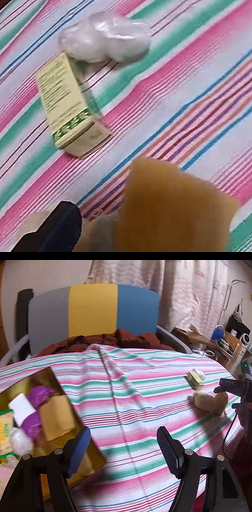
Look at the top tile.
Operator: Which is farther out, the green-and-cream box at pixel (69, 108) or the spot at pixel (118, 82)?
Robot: the spot at pixel (118, 82)
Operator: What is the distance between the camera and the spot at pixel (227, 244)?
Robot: 5.4 inches
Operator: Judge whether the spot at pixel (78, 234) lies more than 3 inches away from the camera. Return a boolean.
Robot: true
